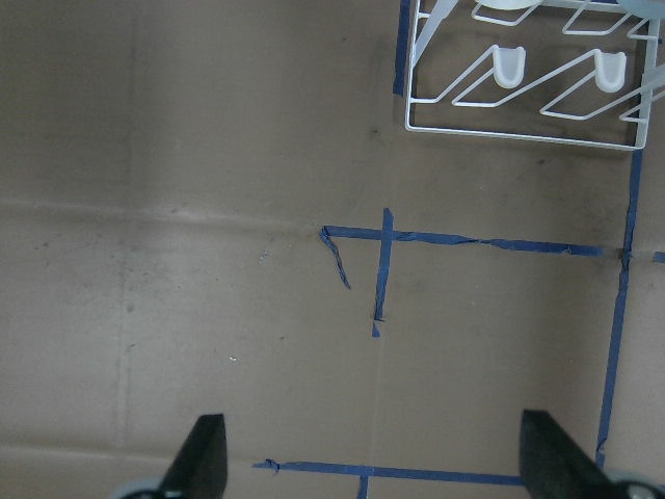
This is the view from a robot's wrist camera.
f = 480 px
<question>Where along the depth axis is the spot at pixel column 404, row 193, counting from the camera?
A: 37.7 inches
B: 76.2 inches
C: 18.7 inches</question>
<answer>C</answer>
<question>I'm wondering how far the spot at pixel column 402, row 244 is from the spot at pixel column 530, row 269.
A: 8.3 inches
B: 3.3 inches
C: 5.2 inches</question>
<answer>C</answer>
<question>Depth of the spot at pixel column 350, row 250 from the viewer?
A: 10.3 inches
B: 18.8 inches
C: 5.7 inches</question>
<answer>B</answer>
